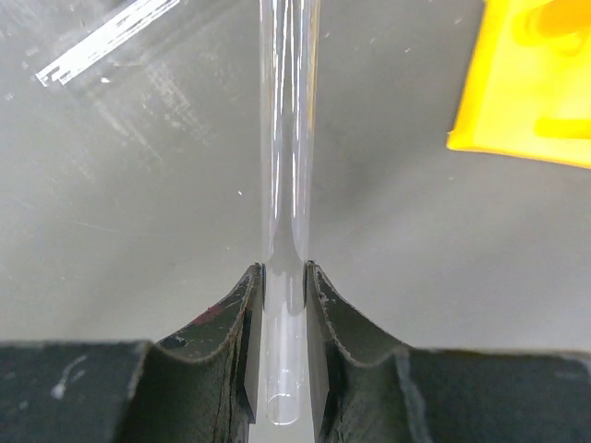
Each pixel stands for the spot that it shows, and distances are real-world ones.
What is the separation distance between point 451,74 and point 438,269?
0.11 metres

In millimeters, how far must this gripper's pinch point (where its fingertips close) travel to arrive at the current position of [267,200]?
58

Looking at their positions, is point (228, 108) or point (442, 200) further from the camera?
point (442, 200)

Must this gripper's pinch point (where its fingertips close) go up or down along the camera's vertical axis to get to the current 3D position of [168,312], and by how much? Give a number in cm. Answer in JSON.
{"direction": "down", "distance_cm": 3.2}

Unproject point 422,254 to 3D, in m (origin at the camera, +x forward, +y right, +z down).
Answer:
(0.213, 0.075, 0.018)

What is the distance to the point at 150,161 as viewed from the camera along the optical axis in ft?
0.61

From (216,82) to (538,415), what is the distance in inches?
7.11

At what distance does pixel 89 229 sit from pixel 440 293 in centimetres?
20.8

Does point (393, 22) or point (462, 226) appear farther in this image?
point (462, 226)

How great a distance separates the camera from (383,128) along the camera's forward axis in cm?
18.9

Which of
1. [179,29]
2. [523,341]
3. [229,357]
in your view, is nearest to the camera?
[229,357]

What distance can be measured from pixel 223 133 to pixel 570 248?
0.22 metres

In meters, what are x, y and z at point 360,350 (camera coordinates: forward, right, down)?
(0.068, 0.012, 0.024)

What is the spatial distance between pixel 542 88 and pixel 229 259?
0.18 m

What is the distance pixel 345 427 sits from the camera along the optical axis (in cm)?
5.6

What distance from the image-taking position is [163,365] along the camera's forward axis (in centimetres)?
3.6

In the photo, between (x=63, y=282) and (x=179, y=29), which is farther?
(x=63, y=282)

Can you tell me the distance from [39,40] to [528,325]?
31.9cm

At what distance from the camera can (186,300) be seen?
213mm

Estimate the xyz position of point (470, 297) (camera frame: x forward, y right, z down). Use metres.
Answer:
(0.225, 0.109, 0.046)

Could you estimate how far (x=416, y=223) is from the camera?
0.21 m

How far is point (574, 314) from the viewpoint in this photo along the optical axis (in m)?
0.23

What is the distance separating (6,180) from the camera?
186mm

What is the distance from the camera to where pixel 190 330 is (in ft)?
0.27

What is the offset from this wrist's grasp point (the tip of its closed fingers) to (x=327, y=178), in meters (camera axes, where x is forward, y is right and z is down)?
(0.047, 0.021, -0.045)

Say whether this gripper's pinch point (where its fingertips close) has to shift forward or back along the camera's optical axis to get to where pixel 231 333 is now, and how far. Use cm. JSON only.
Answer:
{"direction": "back", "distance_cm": 6.9}

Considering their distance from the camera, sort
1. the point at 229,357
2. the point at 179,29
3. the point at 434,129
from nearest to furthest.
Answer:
the point at 229,357 < the point at 179,29 < the point at 434,129
